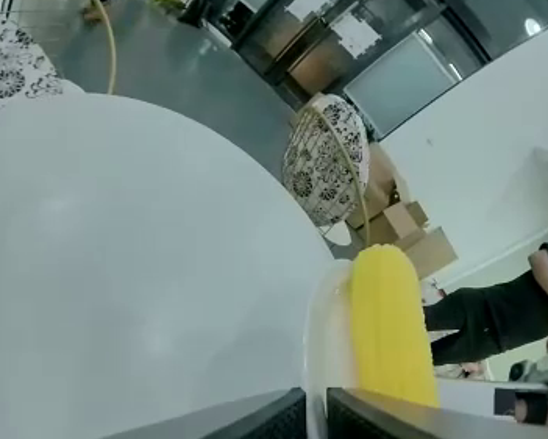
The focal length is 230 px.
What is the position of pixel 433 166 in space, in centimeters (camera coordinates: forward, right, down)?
(264.5, 196.5, -76.3)

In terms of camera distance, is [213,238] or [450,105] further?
[450,105]

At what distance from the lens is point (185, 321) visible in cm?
17.9

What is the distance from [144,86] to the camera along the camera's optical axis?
1.736m

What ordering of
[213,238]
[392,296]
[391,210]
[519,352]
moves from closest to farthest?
[392,296], [213,238], [391,210], [519,352]

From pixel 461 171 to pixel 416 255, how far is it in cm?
129.5

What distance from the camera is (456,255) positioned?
2700 mm

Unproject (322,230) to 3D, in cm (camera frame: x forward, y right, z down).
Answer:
(78.7, 16.1, 3.4)

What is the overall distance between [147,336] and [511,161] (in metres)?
3.730

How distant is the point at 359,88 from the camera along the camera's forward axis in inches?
116.43

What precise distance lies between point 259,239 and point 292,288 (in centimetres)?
7.4

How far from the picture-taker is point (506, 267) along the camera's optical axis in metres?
2.517

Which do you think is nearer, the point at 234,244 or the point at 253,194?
the point at 234,244

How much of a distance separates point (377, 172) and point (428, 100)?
144.7 centimetres

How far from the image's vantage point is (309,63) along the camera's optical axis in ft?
10.195

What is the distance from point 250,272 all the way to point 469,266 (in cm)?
388.6

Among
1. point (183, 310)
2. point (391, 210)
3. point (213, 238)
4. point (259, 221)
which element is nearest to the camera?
point (183, 310)

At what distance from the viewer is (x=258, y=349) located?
0.658 feet

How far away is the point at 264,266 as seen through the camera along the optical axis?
27.6cm

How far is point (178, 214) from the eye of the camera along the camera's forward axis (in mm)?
245

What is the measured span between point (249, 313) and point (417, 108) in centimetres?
347.3

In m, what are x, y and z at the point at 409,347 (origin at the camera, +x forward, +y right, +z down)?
(0.110, 0.080, 0.073)

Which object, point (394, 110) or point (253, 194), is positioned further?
point (394, 110)
